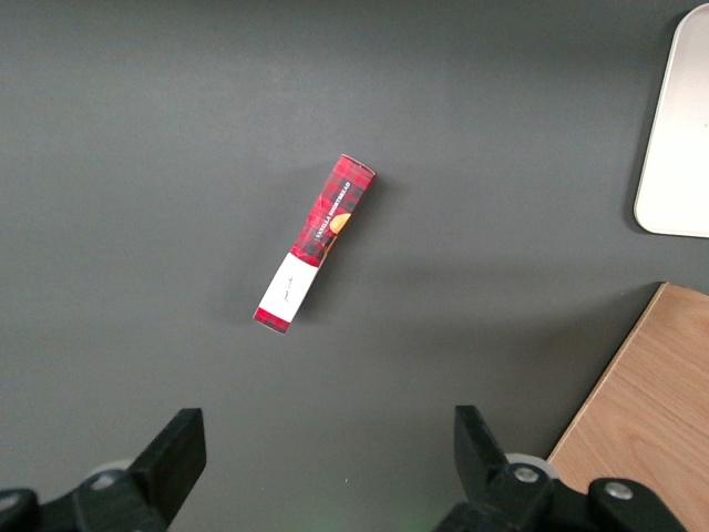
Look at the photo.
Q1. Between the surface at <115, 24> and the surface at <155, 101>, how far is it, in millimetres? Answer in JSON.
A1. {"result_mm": 88}

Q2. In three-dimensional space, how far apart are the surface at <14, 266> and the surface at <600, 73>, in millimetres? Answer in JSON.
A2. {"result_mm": 769}

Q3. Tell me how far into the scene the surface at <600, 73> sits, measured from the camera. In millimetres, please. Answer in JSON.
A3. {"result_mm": 506}

